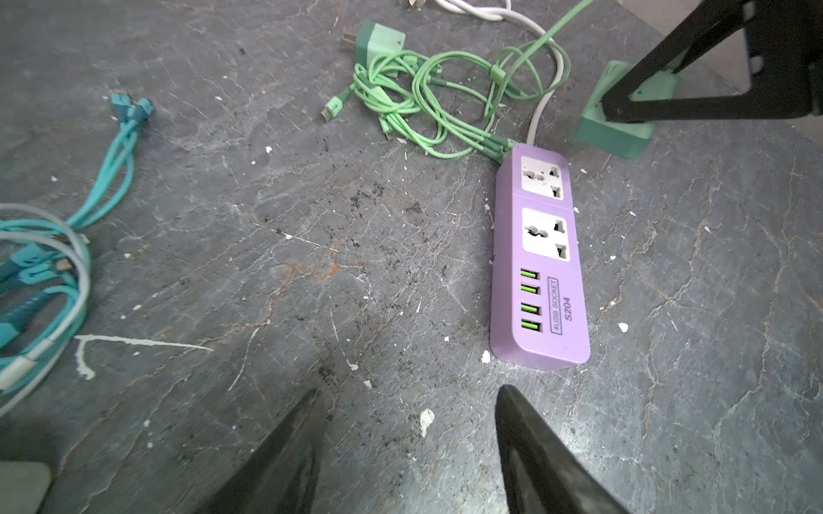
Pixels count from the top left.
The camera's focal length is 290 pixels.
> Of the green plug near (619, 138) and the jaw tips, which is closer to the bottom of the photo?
The jaw tips are nearer the bottom of the photo than the green plug near (619, 138).
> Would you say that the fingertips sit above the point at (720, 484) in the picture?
Yes.
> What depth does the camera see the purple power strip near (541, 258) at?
I'd say 19.1 cm.
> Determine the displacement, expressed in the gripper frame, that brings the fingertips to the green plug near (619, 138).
13.2 cm right, 6.2 cm up and 12.4 cm forward, relative to the hand.
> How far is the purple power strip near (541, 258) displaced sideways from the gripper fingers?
My estimate is 8.8 cm right.
